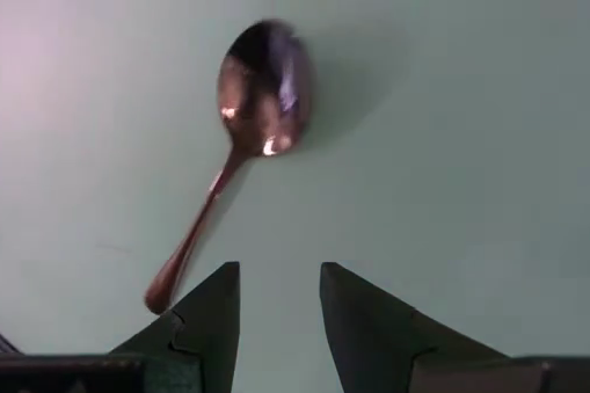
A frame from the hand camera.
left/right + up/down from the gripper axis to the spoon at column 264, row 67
4 millimeters to the left, then 58 millimeters up
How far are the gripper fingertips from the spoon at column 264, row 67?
74 millimeters
